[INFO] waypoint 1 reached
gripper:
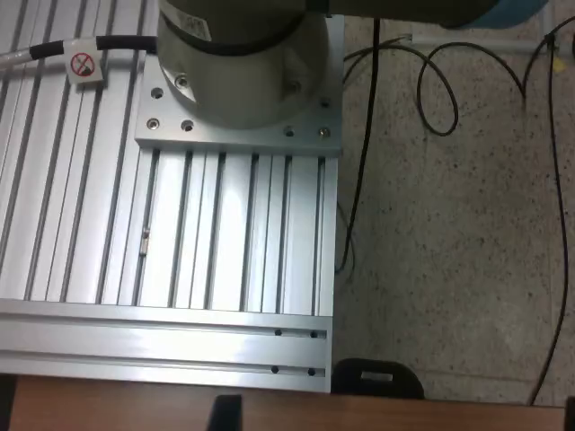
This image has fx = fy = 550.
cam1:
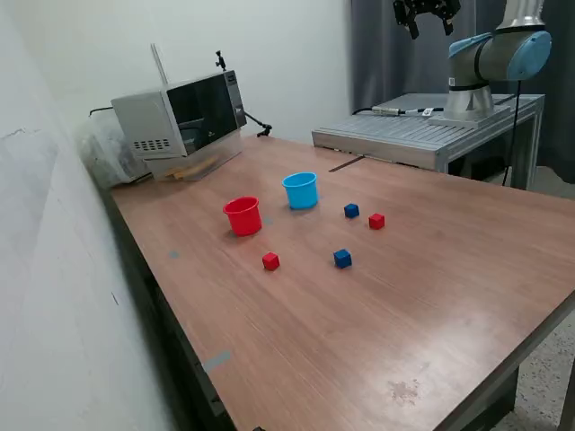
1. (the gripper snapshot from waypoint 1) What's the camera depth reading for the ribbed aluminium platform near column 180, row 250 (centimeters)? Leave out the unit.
47.9
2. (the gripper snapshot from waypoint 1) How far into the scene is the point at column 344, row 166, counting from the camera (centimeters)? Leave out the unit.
136.0
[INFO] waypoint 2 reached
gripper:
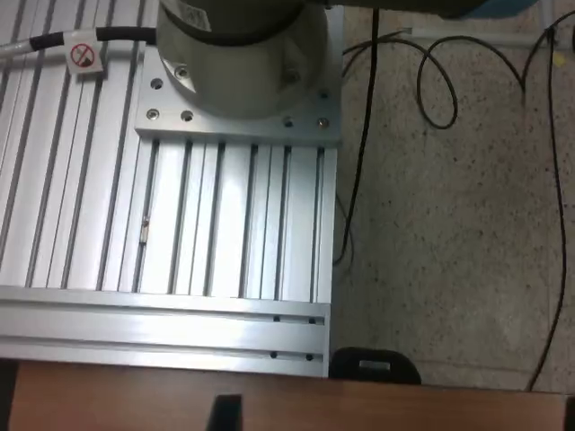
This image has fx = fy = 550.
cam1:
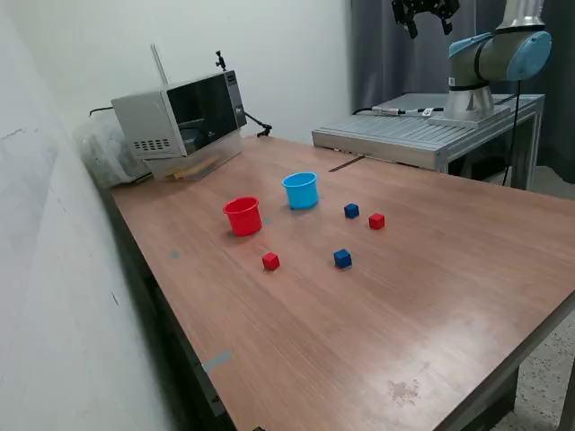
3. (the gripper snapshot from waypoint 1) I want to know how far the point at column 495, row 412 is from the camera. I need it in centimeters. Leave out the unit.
48.0
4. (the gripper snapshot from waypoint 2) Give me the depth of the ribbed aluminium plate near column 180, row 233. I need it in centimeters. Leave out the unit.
48.4
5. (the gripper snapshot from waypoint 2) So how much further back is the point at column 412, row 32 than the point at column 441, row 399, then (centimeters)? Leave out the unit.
95.2
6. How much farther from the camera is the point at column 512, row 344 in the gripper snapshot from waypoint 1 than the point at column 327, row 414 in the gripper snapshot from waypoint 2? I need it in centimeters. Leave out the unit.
73.3
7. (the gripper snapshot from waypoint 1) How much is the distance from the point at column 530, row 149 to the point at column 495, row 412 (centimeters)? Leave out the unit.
101.9
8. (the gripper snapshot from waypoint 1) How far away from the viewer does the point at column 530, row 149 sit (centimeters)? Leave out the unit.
134.9
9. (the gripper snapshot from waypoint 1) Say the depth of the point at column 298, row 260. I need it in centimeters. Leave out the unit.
47.1
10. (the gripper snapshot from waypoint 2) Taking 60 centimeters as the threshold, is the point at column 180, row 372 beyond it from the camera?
no
